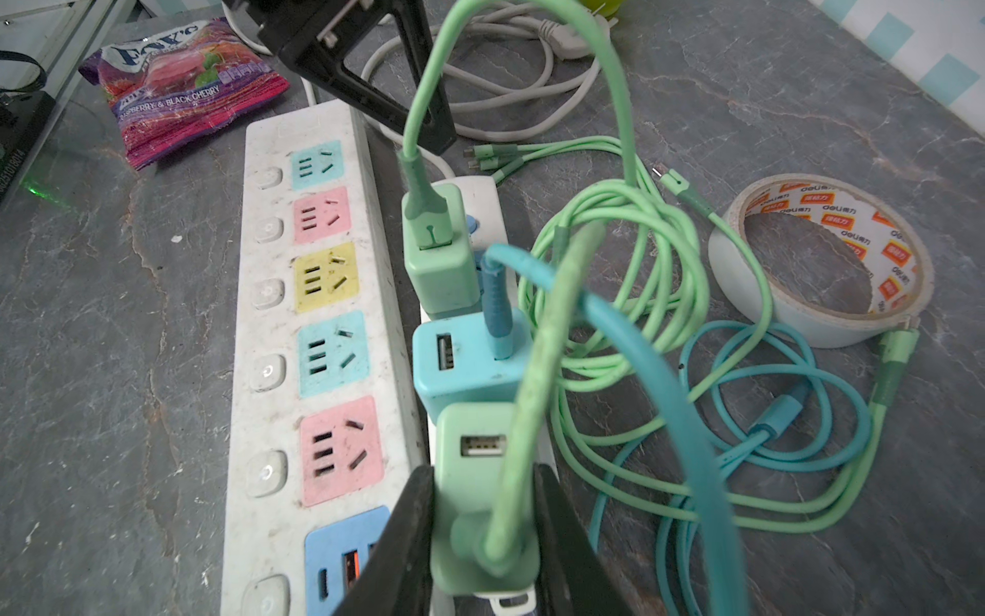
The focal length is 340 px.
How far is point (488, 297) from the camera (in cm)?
9.6
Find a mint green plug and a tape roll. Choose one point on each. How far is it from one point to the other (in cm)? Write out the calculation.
Mint green plug: at (429, 225), depth: about 13.0 cm
Tape roll: at (829, 201), depth: about 20.0 cm
Offset across the image: about 22.3 cm
Depth offset = 20.0 - 13.0 = 7.0 cm
Total distance = sqrt(offset across the image^2 + depth offset^2) = sqrt(22.3^2 + 7.0^2) = 23.4 cm
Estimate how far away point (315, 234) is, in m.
0.200
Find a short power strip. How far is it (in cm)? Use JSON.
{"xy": [326, 439], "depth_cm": 15.0}
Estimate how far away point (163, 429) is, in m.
0.187
